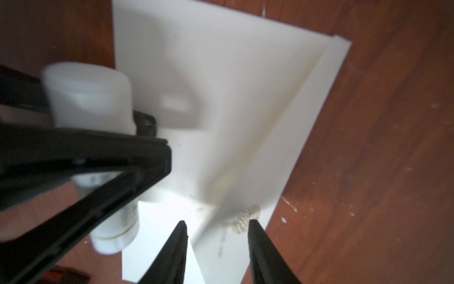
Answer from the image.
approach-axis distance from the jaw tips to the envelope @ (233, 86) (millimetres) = 24
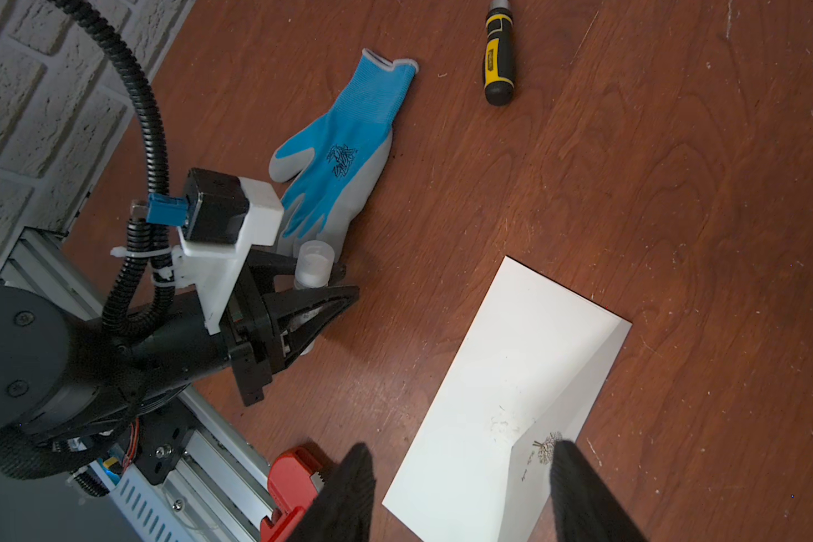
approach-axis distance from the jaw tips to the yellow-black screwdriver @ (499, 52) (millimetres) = 307
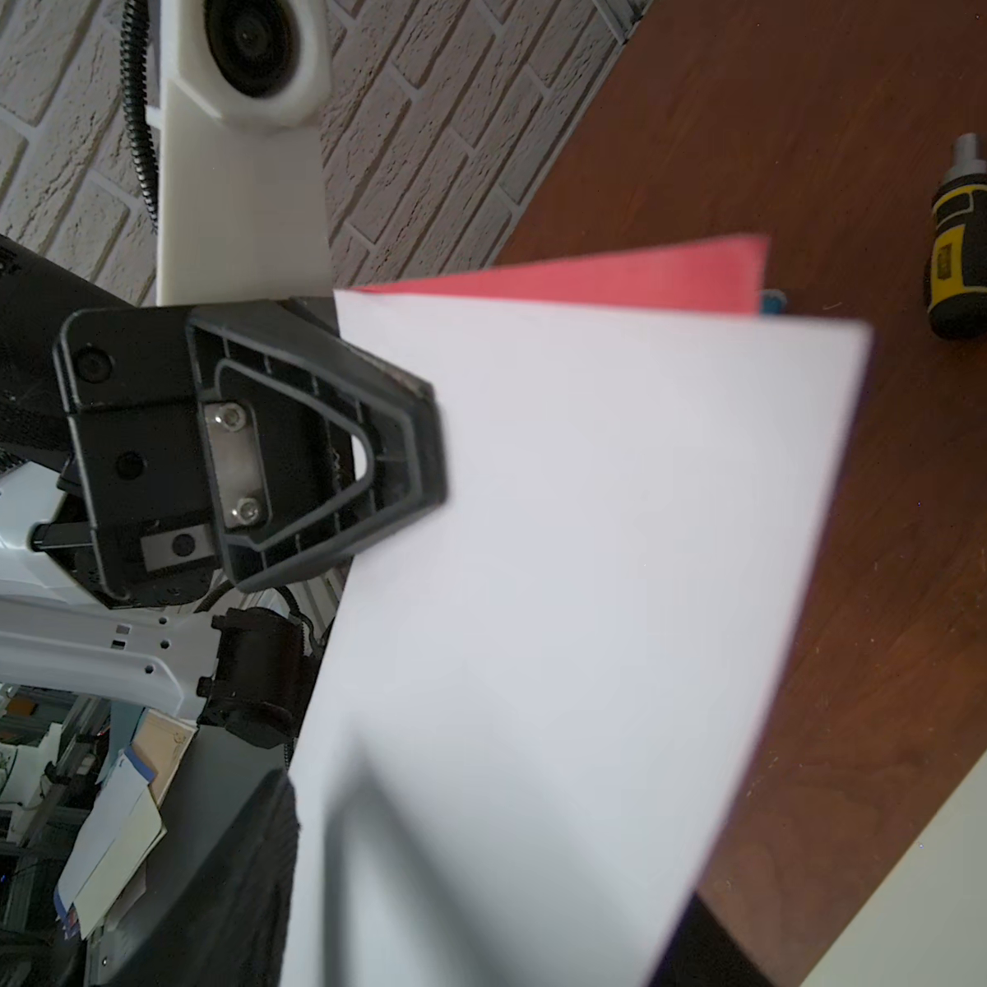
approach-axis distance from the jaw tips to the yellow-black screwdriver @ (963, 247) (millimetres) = 222
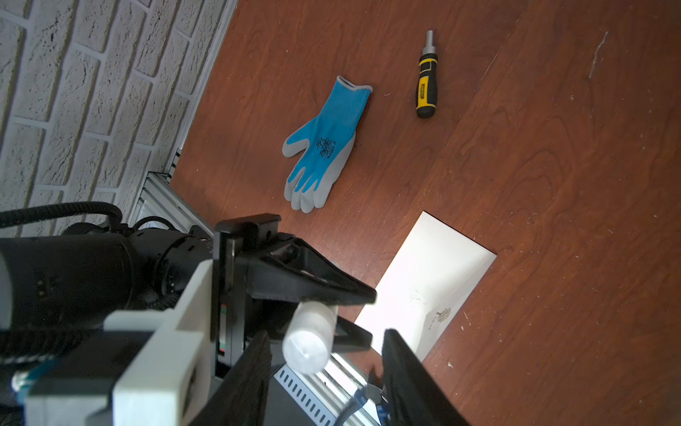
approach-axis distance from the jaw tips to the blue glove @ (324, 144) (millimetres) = 361
